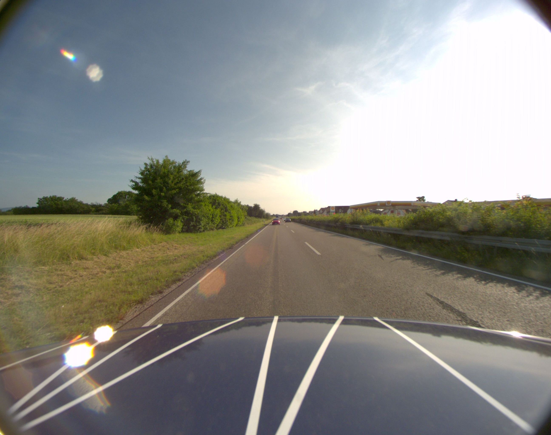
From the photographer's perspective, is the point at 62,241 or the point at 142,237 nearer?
the point at 62,241

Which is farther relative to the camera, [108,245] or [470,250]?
[108,245]

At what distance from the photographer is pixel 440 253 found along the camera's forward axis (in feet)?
24.7

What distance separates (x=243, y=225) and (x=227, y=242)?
25.5m

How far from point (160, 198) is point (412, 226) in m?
17.8

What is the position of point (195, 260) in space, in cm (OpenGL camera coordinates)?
(-326, -166, -782)

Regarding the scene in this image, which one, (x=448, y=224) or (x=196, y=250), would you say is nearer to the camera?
(x=448, y=224)

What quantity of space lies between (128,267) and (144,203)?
34.2ft

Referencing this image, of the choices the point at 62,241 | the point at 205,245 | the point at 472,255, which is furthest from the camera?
the point at 205,245

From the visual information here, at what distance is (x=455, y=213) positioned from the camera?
27.3 feet

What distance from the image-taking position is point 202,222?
58.8 ft

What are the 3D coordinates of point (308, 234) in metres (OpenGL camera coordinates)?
(3.10, -1.39, -18.44)

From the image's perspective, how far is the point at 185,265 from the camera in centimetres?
734

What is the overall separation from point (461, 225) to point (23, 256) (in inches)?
559

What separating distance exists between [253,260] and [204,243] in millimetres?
7369

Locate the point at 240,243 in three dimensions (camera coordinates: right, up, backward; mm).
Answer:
(-2468, -1652, -13164)

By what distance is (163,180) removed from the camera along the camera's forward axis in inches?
680

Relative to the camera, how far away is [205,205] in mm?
21312

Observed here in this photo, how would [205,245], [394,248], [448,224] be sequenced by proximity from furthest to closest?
1. [205,245]
2. [394,248]
3. [448,224]

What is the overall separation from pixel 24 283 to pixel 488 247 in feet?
43.2

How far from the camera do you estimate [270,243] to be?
12.6 m

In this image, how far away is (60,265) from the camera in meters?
6.22

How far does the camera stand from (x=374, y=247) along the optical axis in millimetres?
10388
